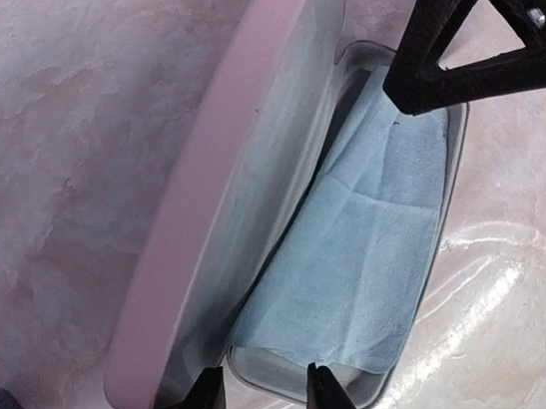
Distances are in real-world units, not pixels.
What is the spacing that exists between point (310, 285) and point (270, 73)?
0.318 ft

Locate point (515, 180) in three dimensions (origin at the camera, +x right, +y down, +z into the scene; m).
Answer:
(0.132, -0.013, 0.161)

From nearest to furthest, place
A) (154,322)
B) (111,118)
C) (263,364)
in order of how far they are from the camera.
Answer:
(154,322) < (263,364) < (111,118)

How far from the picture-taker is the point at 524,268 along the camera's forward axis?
0.154 meters

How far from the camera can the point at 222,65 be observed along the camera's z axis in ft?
0.250

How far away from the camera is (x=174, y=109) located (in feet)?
0.522

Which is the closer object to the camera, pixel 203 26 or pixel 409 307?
pixel 409 307

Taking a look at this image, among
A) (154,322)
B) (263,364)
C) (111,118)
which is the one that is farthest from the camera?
(111,118)

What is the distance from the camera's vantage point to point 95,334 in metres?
0.143

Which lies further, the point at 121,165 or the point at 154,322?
the point at 121,165

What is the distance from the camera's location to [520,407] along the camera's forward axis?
143 millimetres

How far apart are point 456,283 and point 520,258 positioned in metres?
0.044

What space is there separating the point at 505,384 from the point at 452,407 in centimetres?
3.5

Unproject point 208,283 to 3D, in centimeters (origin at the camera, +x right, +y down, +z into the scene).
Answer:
(-1.5, 1.8, 7.9)

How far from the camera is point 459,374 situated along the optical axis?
14.6 cm

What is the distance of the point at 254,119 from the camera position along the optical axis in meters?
0.075

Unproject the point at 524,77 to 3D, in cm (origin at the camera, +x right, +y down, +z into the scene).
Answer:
(7.6, -3.8, 8.3)

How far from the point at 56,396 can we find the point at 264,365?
0.110 meters

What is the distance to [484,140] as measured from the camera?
0.163 m

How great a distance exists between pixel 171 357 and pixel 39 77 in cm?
17.8

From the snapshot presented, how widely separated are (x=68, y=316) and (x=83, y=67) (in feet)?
0.425

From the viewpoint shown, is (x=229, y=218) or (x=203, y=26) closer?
(x=229, y=218)

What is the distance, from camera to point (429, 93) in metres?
0.121
